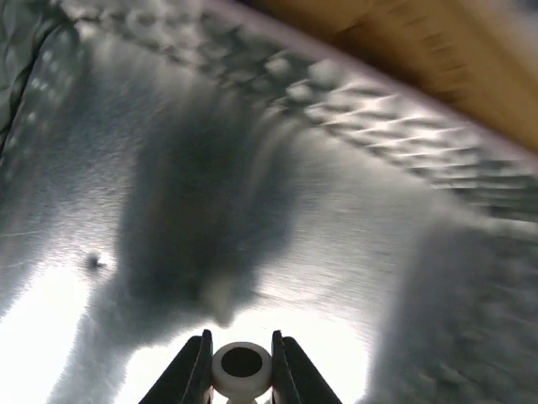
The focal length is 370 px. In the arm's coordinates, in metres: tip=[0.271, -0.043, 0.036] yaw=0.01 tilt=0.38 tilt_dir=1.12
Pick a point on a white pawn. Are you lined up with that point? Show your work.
White pawn: pixel (242, 364)
Going straight down, the gripper lands at: (243, 355)
Offset right in the image ≈ -0.001 m
Offset up in the image ≈ 0.001 m
Image right, in the arm's axes = (cos(yaw), sin(yaw)) = (cos(0.01), sin(0.01)) = (1.000, 0.010)
Image up, in the arm's axes = (-sin(yaw), cos(yaw)) = (-0.010, 1.000)
Move = offset right × image right + offset up × image up = -0.001 × (1.000, 0.010) + 0.001 × (-0.010, 1.000) = (-0.001, 0.001) m
Goal = tip + move = (0.271, -0.043) + (-0.001, 0.001) = (0.270, -0.042) m
Distance to move = √((-0.001)² + 0.001²) = 0.001 m
Lined up (within 0.02 m)? 0.001 < 0.02, so yes
